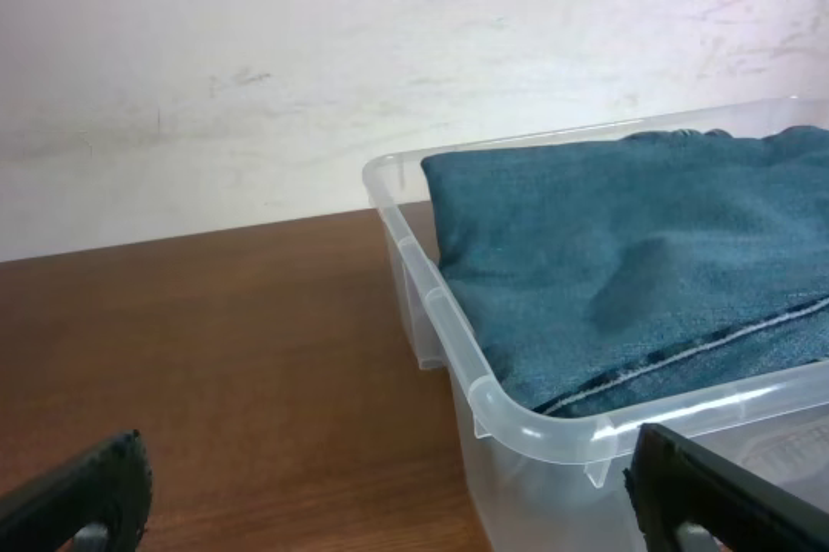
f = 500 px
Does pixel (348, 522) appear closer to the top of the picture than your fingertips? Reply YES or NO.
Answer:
NO.
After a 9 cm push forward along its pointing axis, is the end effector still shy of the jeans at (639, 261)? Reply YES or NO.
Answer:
YES
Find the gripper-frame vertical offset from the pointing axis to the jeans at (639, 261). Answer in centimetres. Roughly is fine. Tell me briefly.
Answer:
Go 4 cm down.
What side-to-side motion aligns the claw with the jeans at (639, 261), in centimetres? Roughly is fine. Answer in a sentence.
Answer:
Taken left-right from the claw, the jeans at (639, 261) is located 13 cm to the right.
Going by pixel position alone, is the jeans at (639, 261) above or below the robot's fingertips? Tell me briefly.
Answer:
The jeans at (639, 261) appears above the robot's fingertips in the frame.
